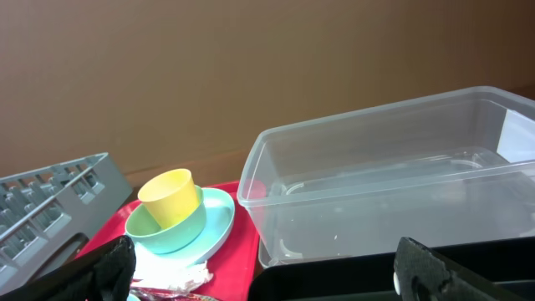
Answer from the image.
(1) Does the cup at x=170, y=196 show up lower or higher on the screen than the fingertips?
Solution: In the camera image, the cup at x=170, y=196 appears higher than the fingertips.
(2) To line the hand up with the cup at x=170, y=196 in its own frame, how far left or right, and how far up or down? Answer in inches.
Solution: It's 4.9 inches to the left and 5.1 inches down in the gripper's frame.
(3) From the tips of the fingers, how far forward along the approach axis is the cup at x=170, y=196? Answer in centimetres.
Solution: Looks like 21.8 centimetres.
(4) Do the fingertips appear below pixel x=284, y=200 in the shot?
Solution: Yes.
